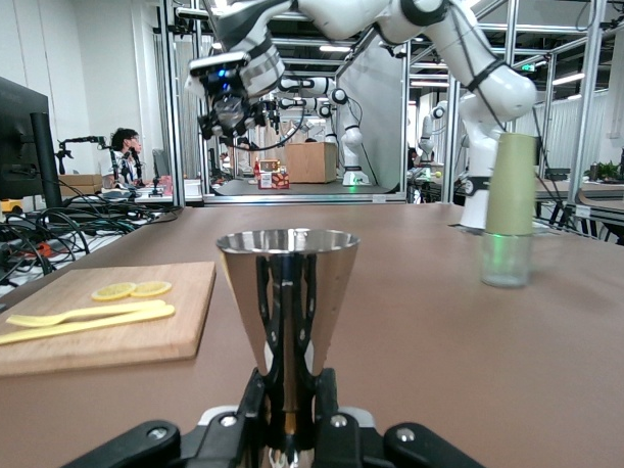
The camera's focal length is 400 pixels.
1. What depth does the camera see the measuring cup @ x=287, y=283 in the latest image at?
0.115 m
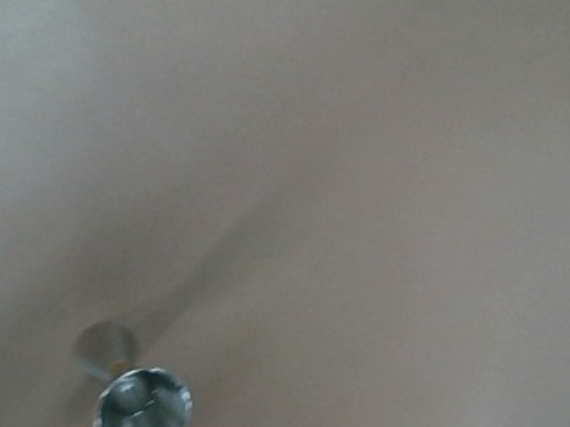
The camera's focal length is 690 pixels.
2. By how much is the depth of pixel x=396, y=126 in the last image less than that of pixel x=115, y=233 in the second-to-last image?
0.614 m
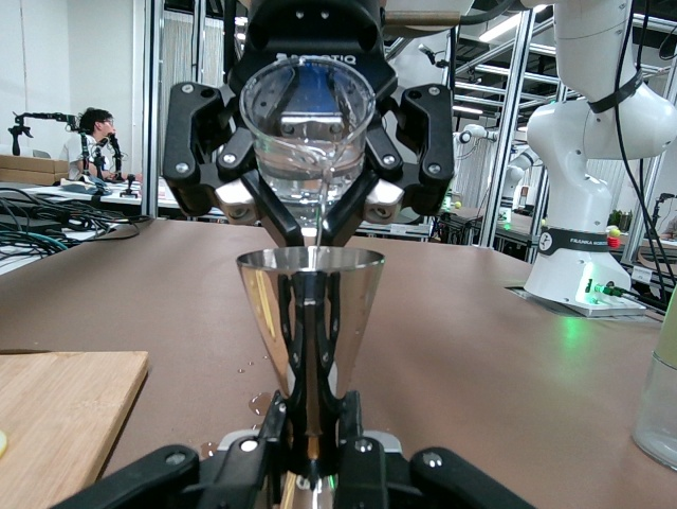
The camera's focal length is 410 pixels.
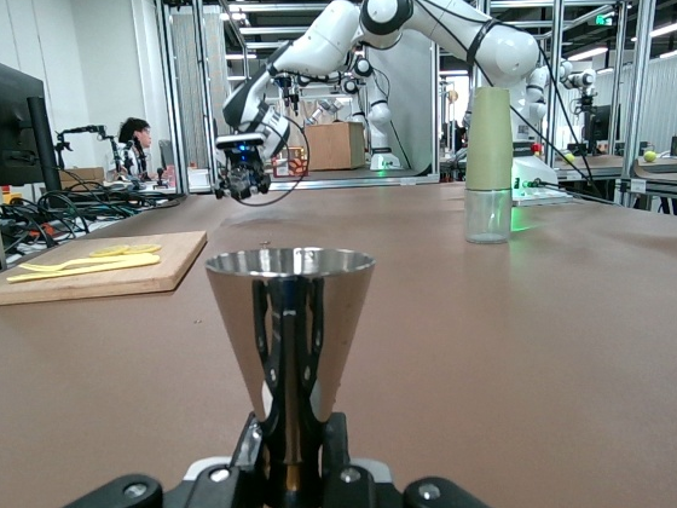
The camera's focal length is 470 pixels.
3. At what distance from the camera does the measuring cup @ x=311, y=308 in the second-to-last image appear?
0.113 m
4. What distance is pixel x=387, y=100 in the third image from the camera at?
0.223 m
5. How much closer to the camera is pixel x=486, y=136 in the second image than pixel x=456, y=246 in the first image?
0.350 m
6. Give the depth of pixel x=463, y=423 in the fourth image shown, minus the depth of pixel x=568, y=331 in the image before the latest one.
-0.400 m
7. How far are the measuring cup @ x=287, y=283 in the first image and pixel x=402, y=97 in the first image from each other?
2.381 m
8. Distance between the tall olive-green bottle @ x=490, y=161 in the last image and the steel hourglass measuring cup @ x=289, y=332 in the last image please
0.668 m
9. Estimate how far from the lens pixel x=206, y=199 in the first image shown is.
2.212 m
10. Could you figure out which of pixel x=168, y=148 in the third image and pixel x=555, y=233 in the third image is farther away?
pixel x=555, y=233 in the third image
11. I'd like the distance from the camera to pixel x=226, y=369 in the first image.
0.377 m
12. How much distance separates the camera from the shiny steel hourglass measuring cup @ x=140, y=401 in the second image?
0.345 m
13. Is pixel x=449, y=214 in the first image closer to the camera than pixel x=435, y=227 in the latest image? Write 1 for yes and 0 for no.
0
